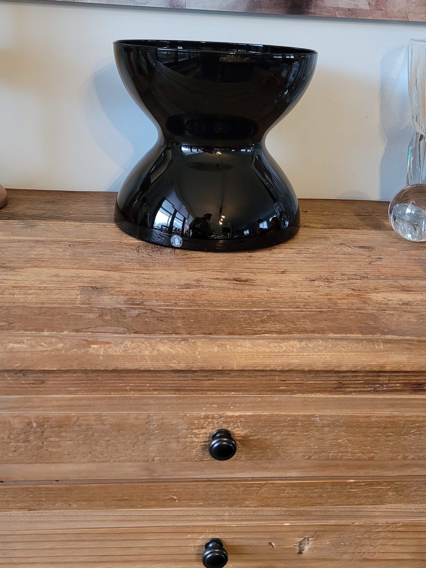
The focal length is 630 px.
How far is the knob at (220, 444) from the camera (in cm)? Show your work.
Opposite edges: (222, 428), (222, 460)
True span ≈ 3.1 cm
Span in the image = 460 - 428 = 32 px
Distance from the camera = focal length × true span / span in the image = 630 × 3.1 / 32 = 61.0 cm
